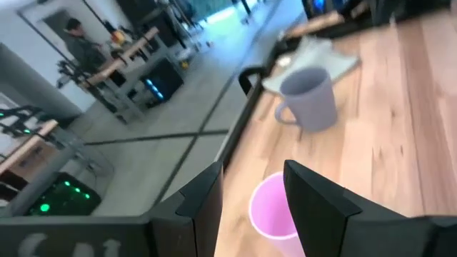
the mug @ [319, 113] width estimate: 4 inches
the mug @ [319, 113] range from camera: 16 inches
